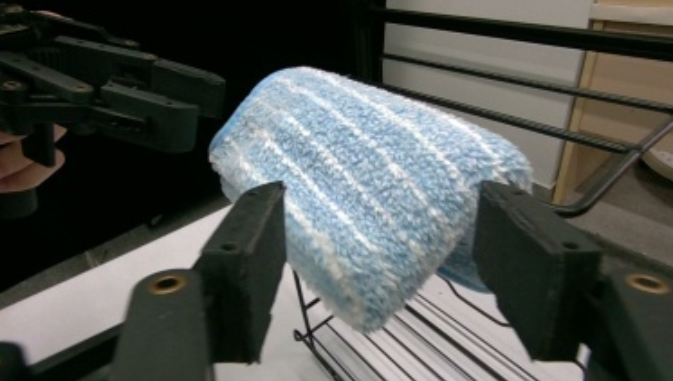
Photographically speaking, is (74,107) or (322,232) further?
(74,107)

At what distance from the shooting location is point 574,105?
123.2 cm

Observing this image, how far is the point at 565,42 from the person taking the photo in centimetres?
89.2

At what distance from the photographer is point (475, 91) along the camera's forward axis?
1481 millimetres

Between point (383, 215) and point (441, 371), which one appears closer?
point (383, 215)

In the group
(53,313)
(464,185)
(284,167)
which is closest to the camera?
(464,185)

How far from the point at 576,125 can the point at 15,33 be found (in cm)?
143.5

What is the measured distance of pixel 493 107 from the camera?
1451mm

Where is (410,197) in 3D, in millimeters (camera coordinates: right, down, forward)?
(25, 2, 134)

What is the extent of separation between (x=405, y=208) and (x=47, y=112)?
15.5 centimetres

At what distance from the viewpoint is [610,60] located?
3.693 ft

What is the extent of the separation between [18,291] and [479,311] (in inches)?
61.88

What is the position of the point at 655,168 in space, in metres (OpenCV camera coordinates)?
(1.215, -0.082, 1.443)

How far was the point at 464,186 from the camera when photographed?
0.429 ft

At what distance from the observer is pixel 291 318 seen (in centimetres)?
42.0

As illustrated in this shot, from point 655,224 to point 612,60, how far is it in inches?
23.40

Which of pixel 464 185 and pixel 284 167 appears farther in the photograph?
pixel 284 167

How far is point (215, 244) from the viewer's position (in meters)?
0.08

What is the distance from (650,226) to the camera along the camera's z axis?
1.29m

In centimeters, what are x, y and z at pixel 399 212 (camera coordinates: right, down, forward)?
(2.2, 0.7, 13.3)

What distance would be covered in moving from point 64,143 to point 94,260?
1.499ft

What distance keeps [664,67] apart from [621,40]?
37.3 centimetres

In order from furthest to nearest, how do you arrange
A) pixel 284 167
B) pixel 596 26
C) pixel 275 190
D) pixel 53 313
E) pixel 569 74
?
pixel 569 74 → pixel 596 26 → pixel 53 313 → pixel 284 167 → pixel 275 190
